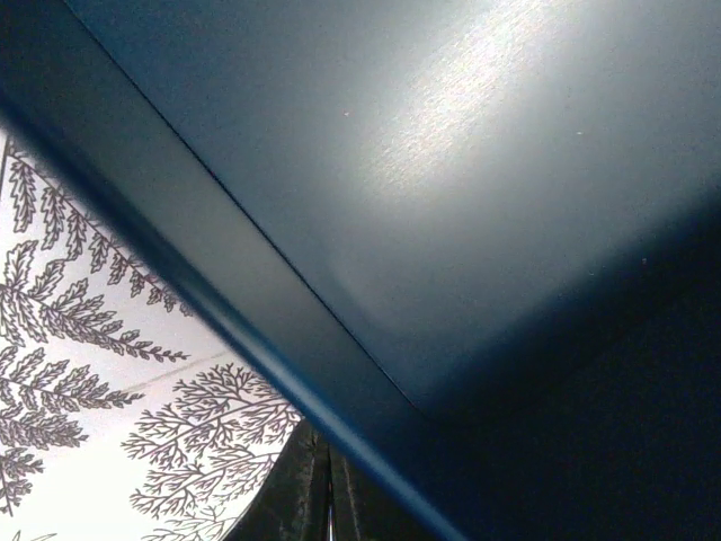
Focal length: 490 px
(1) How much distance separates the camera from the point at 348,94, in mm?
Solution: 86
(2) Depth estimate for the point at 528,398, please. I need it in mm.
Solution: 118
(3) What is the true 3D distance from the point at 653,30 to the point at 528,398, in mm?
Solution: 81
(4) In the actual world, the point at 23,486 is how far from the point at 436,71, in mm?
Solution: 117
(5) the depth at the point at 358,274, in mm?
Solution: 100
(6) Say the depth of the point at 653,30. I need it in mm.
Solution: 98
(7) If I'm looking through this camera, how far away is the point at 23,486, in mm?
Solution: 96
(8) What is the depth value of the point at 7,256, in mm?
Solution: 78
